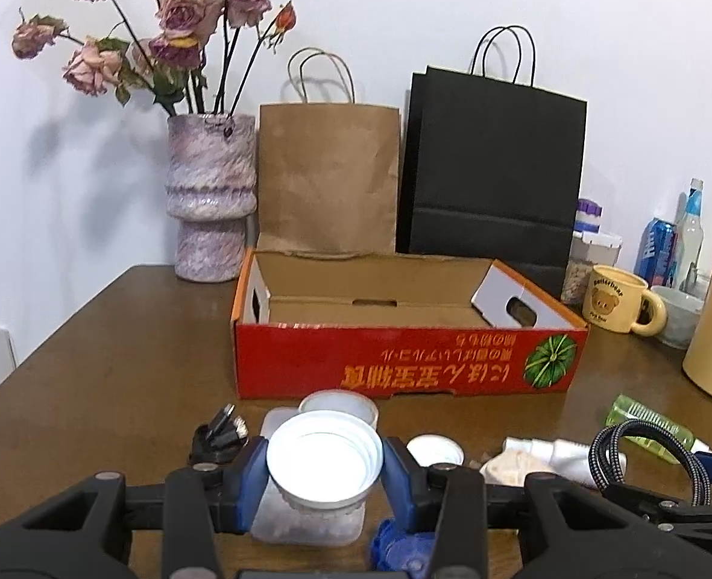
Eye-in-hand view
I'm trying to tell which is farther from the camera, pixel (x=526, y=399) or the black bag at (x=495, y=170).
The black bag at (x=495, y=170)
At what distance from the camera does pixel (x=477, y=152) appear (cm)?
59.2cm
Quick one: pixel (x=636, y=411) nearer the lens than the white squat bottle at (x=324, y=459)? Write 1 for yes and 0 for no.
0
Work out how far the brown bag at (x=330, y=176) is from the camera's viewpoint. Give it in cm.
63.6cm
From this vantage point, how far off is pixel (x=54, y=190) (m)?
0.667m
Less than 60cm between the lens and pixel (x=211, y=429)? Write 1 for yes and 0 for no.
1
